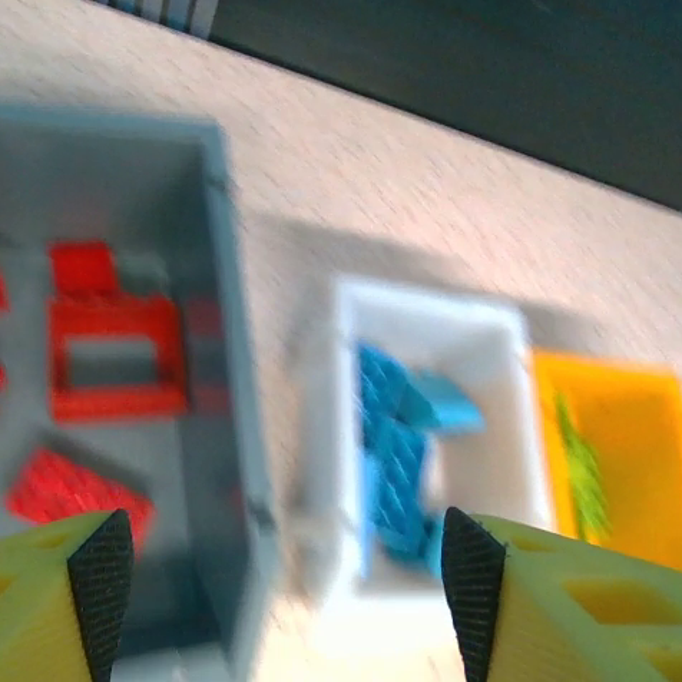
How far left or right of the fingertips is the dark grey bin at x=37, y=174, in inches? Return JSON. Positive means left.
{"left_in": 4.5}
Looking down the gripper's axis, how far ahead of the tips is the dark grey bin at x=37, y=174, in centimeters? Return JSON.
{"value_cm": 18.7}
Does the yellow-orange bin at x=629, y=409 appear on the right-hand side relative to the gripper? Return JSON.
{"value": true}
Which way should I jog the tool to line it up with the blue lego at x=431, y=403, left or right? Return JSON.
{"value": "right"}
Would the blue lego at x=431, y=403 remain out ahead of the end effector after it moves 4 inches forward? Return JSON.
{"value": true}
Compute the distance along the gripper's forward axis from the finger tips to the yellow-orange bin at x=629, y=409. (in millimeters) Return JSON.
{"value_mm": 247}
